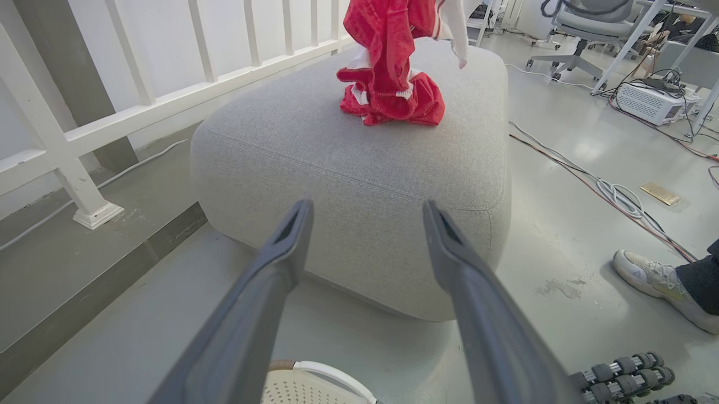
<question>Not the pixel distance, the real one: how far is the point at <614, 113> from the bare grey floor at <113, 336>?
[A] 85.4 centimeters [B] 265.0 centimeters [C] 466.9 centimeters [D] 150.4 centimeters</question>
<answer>B</answer>
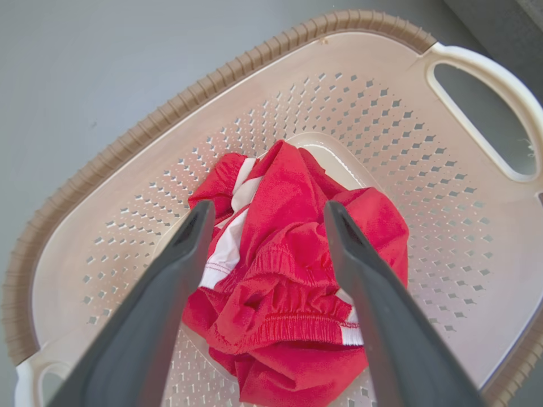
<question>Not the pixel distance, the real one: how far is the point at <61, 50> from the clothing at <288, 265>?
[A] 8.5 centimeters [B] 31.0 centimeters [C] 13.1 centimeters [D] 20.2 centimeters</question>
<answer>B</answer>
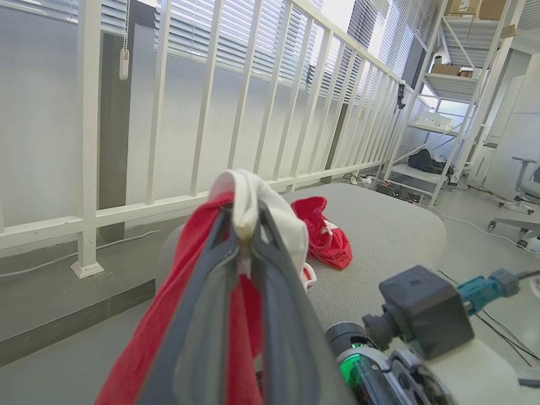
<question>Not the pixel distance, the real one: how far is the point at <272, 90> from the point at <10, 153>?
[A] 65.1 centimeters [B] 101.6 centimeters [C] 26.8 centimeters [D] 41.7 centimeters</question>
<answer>B</answer>
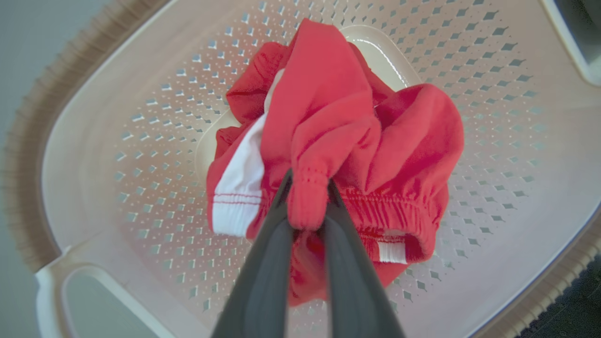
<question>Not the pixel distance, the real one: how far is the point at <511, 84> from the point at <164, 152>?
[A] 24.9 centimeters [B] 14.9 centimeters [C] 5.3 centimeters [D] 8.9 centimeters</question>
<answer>A</answer>
